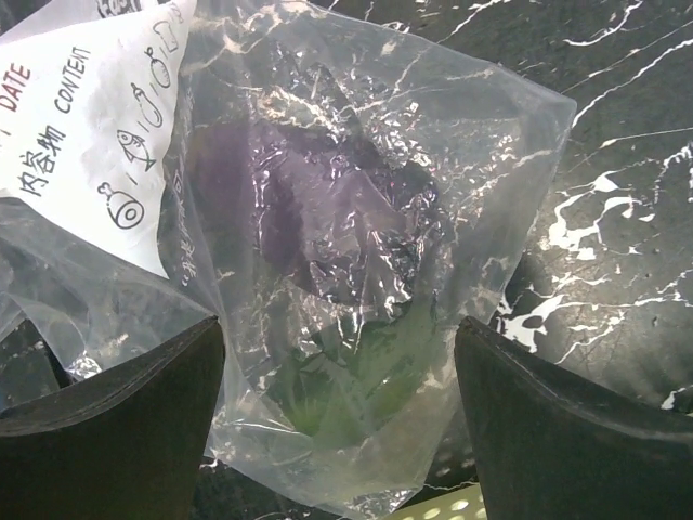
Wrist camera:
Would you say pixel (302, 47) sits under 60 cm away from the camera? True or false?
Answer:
true
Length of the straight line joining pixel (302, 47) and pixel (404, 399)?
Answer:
Somewhere around 21.3 cm.
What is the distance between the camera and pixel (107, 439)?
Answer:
Approximately 7.5 cm.
